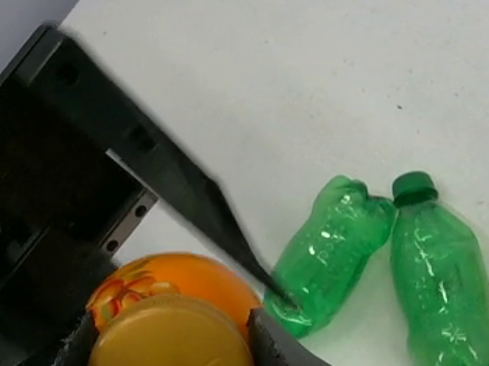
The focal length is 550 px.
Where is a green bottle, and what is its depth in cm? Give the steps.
Position in the image: (458, 344)
Edges: (397, 294), (484, 268)
Span in the image = sqrt((484 - 397)^2 + (294 - 268)^2) = 91 px
Real span: about 5.8 cm
Distance = focal length * real span / span in the image = 550 * 5.8 / 91 = 35.1 cm
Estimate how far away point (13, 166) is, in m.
0.194
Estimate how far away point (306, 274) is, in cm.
41.2
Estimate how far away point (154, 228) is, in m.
0.554
